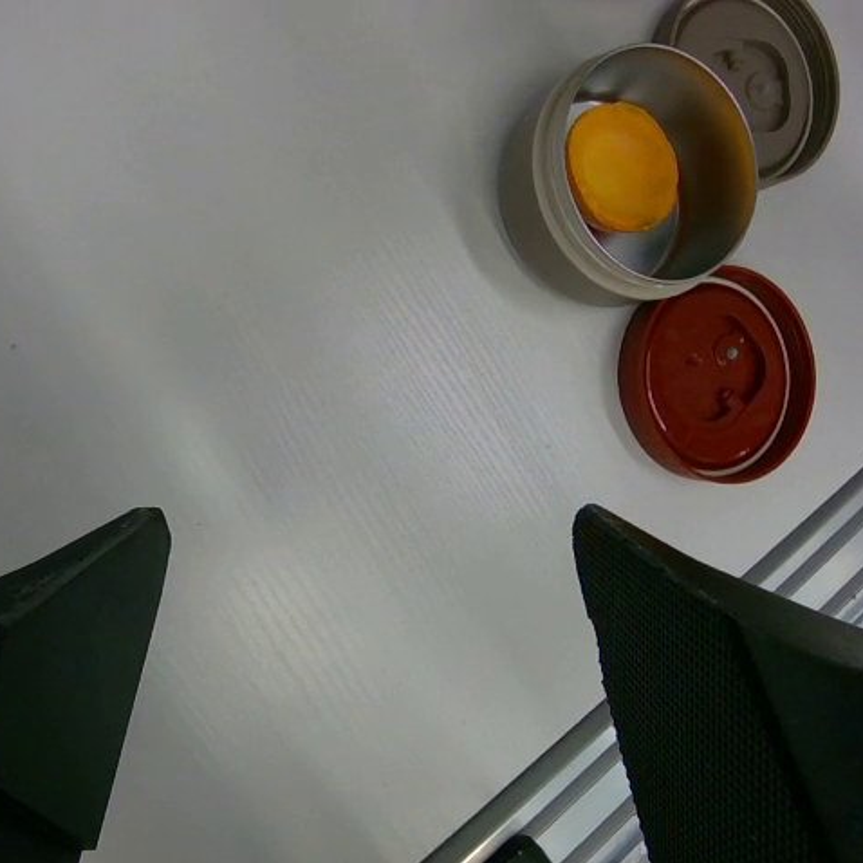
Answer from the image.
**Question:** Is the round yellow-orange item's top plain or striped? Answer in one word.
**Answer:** Plain

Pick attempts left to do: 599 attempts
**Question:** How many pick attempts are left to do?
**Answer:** 599 attempts

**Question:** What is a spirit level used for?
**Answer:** It is used to check whether a surface is level or upright.

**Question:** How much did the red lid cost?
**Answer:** I can't tell its price from the photo.

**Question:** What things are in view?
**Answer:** Round metal container, yellow-orange disc, red lid, grey lid, metal bars, dark gripper fingers, pale surface

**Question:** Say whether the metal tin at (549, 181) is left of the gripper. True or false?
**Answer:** False

